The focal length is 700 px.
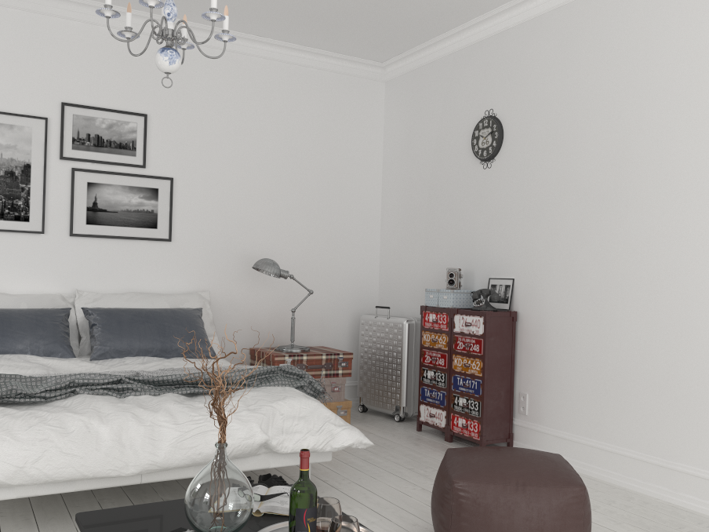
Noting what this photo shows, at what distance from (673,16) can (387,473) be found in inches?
117

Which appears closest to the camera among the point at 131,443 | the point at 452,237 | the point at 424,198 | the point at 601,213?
the point at 131,443

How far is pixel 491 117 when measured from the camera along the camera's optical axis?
195 inches

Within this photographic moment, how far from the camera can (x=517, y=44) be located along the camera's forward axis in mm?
4788

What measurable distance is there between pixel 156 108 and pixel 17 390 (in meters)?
2.78

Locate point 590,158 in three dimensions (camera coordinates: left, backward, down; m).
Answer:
(-1.42, -4.18, -0.65)

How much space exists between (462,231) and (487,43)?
137 centimetres

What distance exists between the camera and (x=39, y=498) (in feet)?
11.1

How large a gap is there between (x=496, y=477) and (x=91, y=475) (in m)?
1.62

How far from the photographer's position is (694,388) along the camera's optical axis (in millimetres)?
3527

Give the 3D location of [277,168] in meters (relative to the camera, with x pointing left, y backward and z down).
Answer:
(0.64, -5.77, -0.81)

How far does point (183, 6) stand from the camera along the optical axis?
5031mm

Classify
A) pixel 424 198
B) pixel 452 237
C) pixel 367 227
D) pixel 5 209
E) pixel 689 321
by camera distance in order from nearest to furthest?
pixel 689 321 < pixel 5 209 < pixel 452 237 < pixel 424 198 < pixel 367 227

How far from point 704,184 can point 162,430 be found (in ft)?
9.49

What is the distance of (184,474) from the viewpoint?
3084mm

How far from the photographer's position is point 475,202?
511cm

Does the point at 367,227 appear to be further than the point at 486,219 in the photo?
Yes

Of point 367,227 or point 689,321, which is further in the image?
point 367,227

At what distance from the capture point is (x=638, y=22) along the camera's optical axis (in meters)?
3.92

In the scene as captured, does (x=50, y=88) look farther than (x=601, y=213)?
Yes

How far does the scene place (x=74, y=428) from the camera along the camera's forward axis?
9.40 ft

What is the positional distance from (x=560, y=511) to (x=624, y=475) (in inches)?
60.0

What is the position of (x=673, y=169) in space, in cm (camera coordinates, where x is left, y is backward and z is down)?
(-170, -369, -51)
